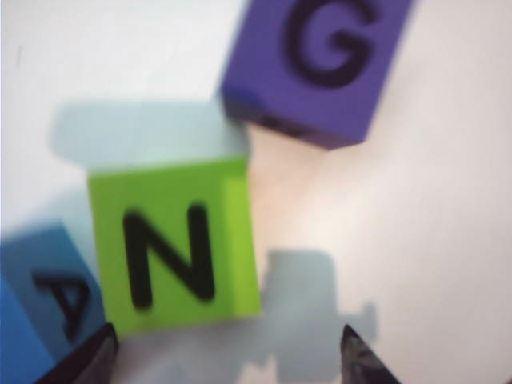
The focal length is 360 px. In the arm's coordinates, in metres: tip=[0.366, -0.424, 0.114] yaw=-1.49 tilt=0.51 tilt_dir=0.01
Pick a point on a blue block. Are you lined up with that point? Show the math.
Blue block: pixel (56, 290)
Spot straight below the gripper: (231, 310)
Error right in the image ≈ -0.064 m
Error up in the image ≈ 0.001 m
Image right, in the arm's axes = (cos(yaw), sin(yaw)) = (cos(-1.49), sin(-1.49)) = (0.081, -0.997)
Image up, in the arm's axes = (-sin(yaw), cos(yaw)) = (0.997, 0.081)
Move = error right × image right + error up × image up = -0.064 × (0.081, -0.997) + 0.001 × (0.997, 0.081) = (-0.004, 0.064) m
Target = tip + move = (0.366, -0.424) + (-0.004, 0.064) = (0.362, -0.360) m
Length of the move = √((-0.004)² + 0.064²) = 0.064 m
Lined up (within 0.02 m)? 0.064 ≥ 0.02, so no
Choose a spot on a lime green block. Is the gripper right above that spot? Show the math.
Lime green block: pixel (162, 194)
Spot straight below the gripper: (231, 310)
Error right in the image ≈ -0.022 m
Error up in the image ≈ 0.037 m
Image right, in the arm's axes = (cos(yaw), sin(yaw)) = (cos(-1.49), sin(-1.49)) = (0.081, -0.997)
Image up, in the arm's axes = (-sin(yaw), cos(yaw)) = (0.997, 0.081)
Move = error right × image right + error up × image up = -0.022 × (0.081, -0.997) + 0.037 × (0.997, 0.081) = (0.035, 0.025) m
Target = tip + move = (0.366, -0.424) + (0.035, 0.025) = (0.401, -0.399) m
Length of the move = √(0.035² + 0.025²) = 0.043 m
Lined up (within 0.02 m)? 0.043 ≥ 0.02, so no
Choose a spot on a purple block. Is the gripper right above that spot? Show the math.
Purple block: pixel (308, 67)
Spot straight below the gripper: (231, 310)
Error right in the image ≈ 0.022 m
Error up in the image ≈ 0.077 m
Image right, in the arm's axes = (cos(yaw), sin(yaw)) = (cos(-1.49), sin(-1.49)) = (0.081, -0.997)
Image up, in the arm's axes = (-sin(yaw), cos(yaw)) = (0.997, 0.081)
Move = error right × image right + error up × image up = 0.022 × (0.081, -0.997) + 0.077 × (0.997, 0.081) = (0.079, -0.016) m
Target = tip + move = (0.366, -0.424) + (0.079, -0.016) = (0.445, -0.440) m
Length of the move = √(0.079² + (-0.016)²) = 0.081 m
Lined up (within 0.02 m)? 0.081 ≥ 0.02, so no
